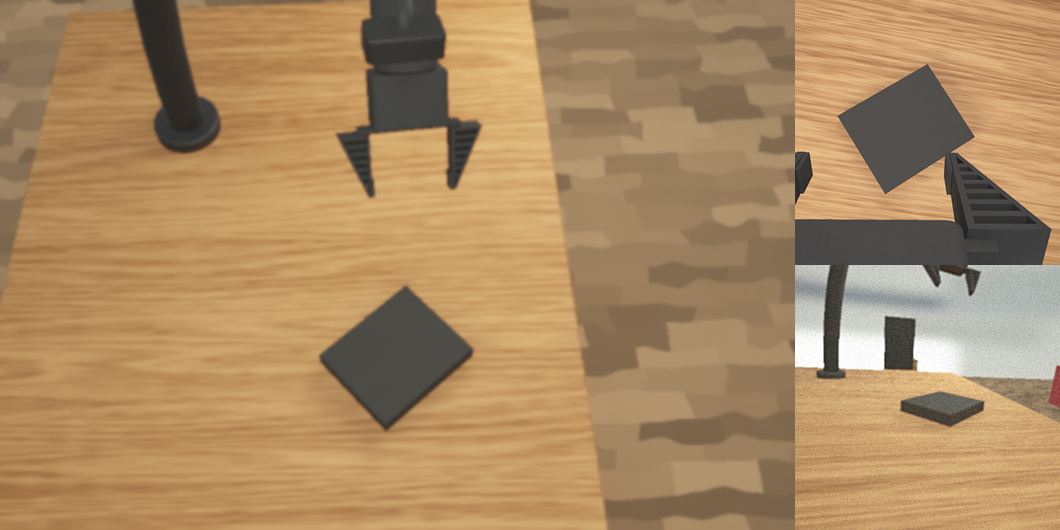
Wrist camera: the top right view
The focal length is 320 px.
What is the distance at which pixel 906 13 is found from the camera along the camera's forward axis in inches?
17.85

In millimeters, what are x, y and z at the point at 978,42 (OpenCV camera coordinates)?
(74, -131, 461)

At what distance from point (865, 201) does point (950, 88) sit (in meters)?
0.19

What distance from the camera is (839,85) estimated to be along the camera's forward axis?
0.42 m

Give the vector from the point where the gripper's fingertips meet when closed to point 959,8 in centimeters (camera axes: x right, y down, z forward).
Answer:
(7.4, -19.8, 29.4)

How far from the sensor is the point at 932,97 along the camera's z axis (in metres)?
0.41

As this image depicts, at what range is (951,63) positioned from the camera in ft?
1.48

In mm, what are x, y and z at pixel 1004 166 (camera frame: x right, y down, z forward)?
(105, 46, 438)

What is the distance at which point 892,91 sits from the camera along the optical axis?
409 millimetres

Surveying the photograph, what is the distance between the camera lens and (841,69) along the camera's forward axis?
42.8 cm

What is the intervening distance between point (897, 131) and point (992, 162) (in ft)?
0.45

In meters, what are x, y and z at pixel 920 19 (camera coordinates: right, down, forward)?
(-0.011, -0.162, 0.455)

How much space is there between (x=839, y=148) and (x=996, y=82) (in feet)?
0.78

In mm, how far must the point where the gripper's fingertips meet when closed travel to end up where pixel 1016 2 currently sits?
407

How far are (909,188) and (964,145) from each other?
94 millimetres

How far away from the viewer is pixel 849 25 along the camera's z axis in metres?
0.44

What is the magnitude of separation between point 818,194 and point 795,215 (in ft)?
0.12

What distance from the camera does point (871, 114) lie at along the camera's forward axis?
40.1 cm

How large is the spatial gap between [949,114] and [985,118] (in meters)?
0.06

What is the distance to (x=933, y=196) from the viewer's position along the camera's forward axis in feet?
1.37
